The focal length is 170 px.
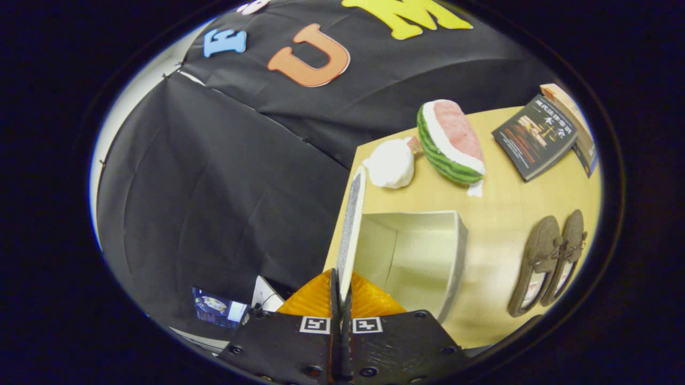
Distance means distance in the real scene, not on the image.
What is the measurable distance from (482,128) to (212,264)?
1.392m

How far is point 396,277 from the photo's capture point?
37.8 cm

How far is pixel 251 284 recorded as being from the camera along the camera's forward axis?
790 millimetres

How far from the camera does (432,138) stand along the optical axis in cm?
34.9

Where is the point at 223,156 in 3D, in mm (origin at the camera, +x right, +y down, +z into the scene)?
(-637, -229, 694)

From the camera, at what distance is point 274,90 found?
61.9cm

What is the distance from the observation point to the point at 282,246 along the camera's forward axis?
2.993 ft

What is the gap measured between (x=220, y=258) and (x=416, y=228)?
0.969m

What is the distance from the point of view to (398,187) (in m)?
0.505

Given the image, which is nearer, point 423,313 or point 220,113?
point 423,313

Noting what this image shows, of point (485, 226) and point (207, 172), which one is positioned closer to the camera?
point (485, 226)

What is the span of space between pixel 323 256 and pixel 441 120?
3.465ft

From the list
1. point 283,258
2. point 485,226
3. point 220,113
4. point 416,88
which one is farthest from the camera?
point 283,258

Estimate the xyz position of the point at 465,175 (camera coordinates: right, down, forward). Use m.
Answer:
(0.259, -0.050, 0.311)

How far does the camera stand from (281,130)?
0.852 metres

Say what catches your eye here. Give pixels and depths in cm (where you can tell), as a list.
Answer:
- pale wooden table (497, 208)
- storage box (423, 256): 36.0 cm

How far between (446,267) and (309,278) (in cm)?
95.8

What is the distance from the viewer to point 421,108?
1.342ft
